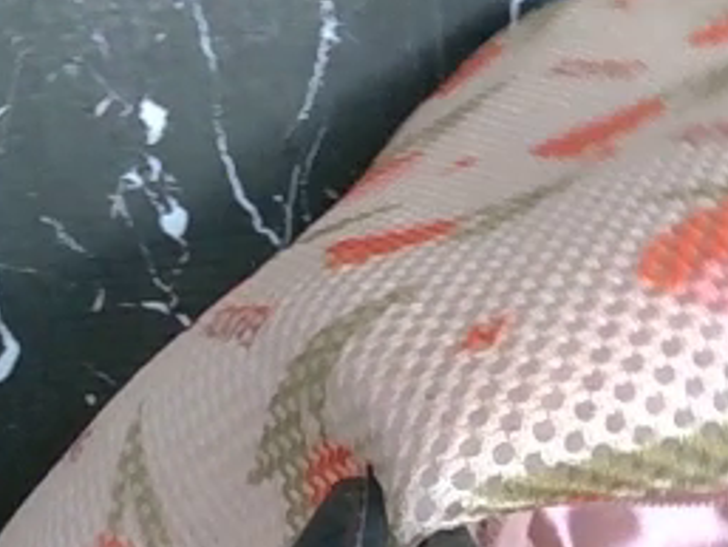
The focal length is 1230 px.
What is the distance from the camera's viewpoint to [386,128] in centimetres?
28.8

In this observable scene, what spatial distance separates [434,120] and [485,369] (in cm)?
11.2

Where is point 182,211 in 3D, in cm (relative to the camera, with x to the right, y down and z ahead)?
(-3.9, -1.3, 27.2)

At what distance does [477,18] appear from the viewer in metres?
0.294

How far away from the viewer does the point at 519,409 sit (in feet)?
0.440

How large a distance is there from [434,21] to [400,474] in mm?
177

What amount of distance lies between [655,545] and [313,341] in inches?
5.71

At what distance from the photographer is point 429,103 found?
26.4cm

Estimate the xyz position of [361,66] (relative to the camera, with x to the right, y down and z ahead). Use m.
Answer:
(0.000, -0.047, 0.284)

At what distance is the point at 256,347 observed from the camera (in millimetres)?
175

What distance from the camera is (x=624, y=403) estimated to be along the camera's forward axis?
0.439 ft

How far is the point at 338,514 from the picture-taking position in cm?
12.2

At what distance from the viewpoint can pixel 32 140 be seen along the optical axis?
0.257 m

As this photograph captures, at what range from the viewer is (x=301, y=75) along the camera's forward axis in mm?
279

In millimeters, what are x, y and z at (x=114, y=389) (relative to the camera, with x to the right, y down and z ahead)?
(-54, 26, 270)
